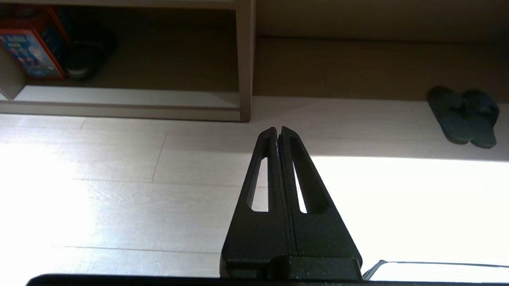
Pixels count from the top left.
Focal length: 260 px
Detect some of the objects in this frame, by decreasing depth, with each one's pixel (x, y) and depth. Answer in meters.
- wooden shelf cabinet: [185, 59], 1.000 m
- dark slipper: [449, 108], 0.925 m
- dark slipper: [483, 112], 0.911 m
- red box: [37, 46], 0.817 m

